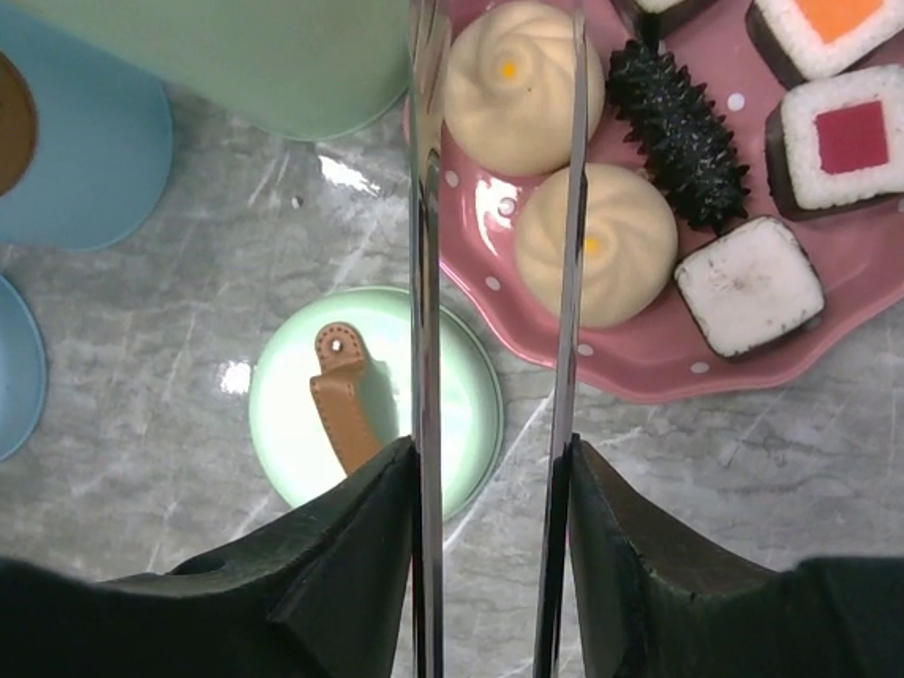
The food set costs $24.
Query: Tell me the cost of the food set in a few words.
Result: $24
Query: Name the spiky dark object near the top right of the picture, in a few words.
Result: Toy sea cucumber
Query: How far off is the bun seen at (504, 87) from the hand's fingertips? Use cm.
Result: 12.9 centimetres.
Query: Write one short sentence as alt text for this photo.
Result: A gripper hovers over a marble-patterned surface with a pink plate of imitation food and a green lid.
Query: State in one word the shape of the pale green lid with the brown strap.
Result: Round
